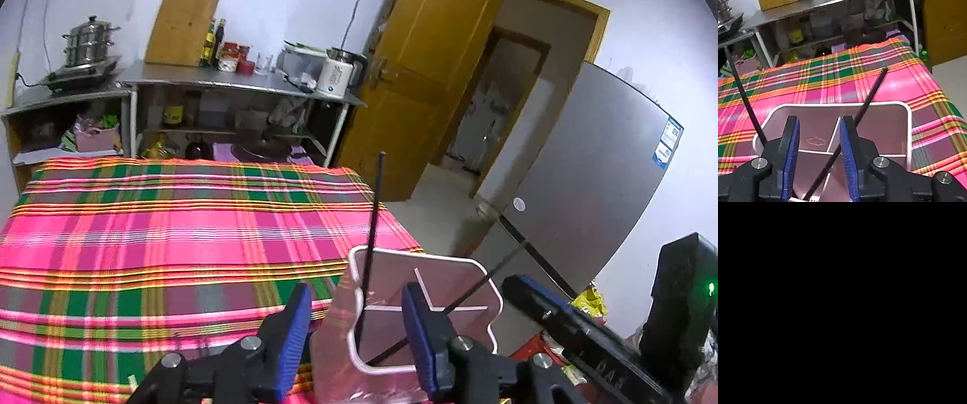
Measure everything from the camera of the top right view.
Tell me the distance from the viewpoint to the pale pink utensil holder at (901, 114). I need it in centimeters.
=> About 19.3 centimeters.
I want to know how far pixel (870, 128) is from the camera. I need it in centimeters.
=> About 21.2 centimeters.
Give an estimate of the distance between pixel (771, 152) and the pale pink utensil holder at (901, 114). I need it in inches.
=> About 5.3 inches.
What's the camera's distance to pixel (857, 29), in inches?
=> About 57.1 inches.
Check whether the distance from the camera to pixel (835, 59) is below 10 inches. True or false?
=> False.
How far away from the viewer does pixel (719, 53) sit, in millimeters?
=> About 1328 millimeters.
